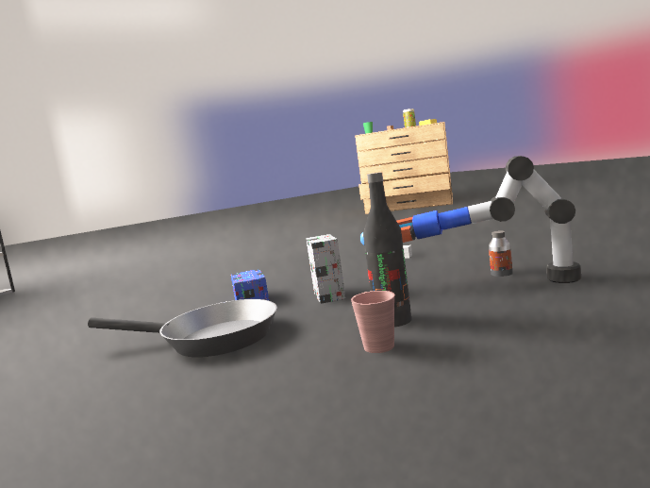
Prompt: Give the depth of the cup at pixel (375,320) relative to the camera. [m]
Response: 0.766 meters

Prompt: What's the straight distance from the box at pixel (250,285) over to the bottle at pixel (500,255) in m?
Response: 0.630 meters

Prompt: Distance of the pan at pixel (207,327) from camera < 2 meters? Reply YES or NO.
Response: YES

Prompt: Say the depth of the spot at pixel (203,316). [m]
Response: 1.064 meters

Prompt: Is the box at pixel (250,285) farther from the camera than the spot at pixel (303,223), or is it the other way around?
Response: The spot at pixel (303,223)

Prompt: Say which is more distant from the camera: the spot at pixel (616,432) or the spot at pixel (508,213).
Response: The spot at pixel (508,213)

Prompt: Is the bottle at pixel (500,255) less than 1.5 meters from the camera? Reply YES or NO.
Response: YES

